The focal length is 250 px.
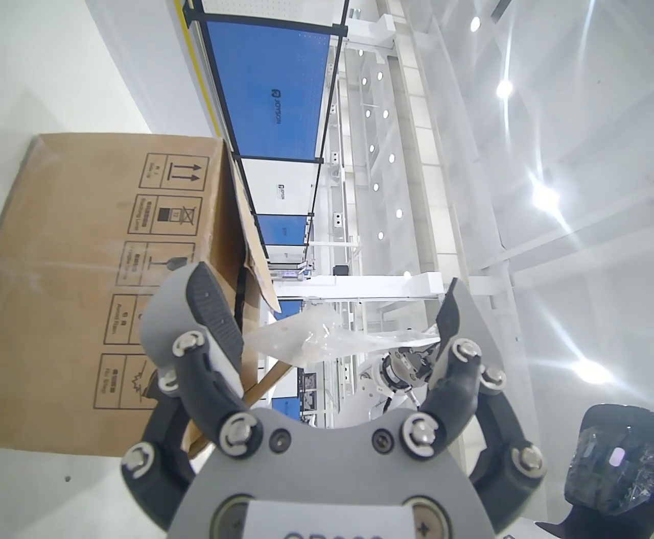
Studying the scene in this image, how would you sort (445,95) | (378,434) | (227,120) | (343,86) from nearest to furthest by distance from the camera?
(378,434)
(227,120)
(445,95)
(343,86)

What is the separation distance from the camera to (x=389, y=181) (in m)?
6.642

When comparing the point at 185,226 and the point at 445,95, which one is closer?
the point at 185,226

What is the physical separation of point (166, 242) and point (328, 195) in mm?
6974

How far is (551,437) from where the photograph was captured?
3.740 metres

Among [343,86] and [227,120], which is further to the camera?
[343,86]

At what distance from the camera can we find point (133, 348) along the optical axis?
0.146m

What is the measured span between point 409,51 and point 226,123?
257.50 inches

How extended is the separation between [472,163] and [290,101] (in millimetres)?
4670

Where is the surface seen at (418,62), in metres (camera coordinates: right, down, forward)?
(2.237, -5.523, 6.213)

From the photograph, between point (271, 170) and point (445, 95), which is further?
point (445, 95)

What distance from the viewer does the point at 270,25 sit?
5.531ft

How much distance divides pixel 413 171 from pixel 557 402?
563.2 centimetres

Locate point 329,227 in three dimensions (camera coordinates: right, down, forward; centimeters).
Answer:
(-10.9, -116.4, 682.7)

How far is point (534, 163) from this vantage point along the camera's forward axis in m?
4.147

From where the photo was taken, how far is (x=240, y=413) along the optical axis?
0.206 ft

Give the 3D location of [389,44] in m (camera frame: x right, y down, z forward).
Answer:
(1.532, -6.233, 6.422)

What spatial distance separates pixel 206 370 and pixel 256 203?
13.401ft

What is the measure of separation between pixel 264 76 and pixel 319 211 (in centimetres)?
477.2

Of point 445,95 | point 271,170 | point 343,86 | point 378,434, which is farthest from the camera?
point 343,86

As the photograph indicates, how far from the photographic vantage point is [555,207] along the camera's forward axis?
3.888 m

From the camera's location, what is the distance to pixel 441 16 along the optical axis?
558.2cm

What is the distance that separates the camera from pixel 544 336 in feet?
13.228
